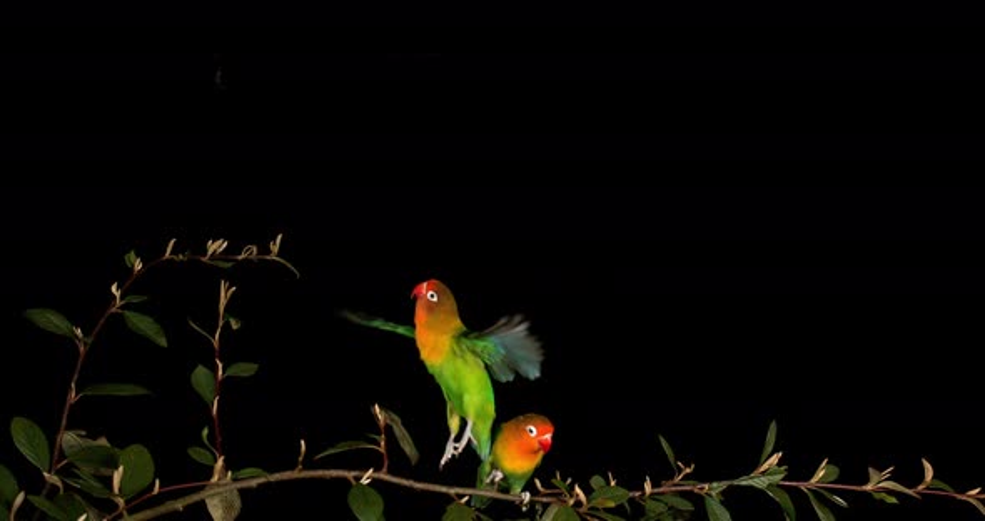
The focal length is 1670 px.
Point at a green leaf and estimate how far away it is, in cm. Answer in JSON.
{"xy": [114, 389], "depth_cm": 118.9}
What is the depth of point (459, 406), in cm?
123.5
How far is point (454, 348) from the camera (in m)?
1.21
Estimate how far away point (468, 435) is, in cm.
123.4
